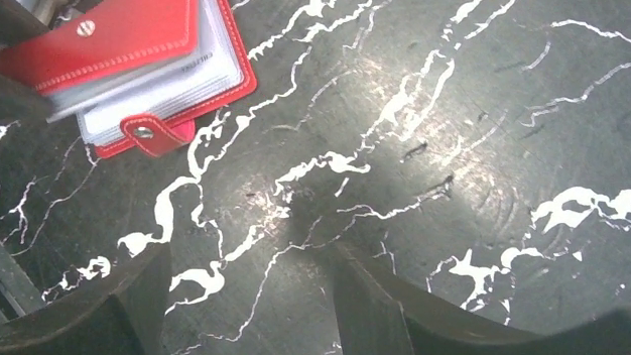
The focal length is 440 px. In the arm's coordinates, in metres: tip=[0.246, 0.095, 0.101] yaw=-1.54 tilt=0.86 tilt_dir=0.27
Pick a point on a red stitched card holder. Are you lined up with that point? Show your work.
Red stitched card holder: at (140, 66)
Going straight down, the gripper lands at: (294, 224)
Offset right in the picture ≈ -0.057 m
Offset up in the picture ≈ 0.074 m
Picture right, in the arm's axes = (cos(yaw), sin(yaw)) = (cos(-1.54), sin(-1.54)) = (0.031, -1.000)
Picture up, in the arm's axes = (-sin(yaw), cos(yaw)) = (1.000, 0.031)
Move = offset right × picture right + offset up × picture up = -0.057 × (0.031, -1.000) + 0.074 × (1.000, 0.031) = (0.072, 0.059) m
Target = tip + move = (0.246, 0.095) + (0.072, 0.059) = (0.318, 0.154) m
Length of the move = √(0.072² + 0.059²) = 0.093 m
Lined up (within 0.02 m)? 0.093 ≥ 0.02, so no
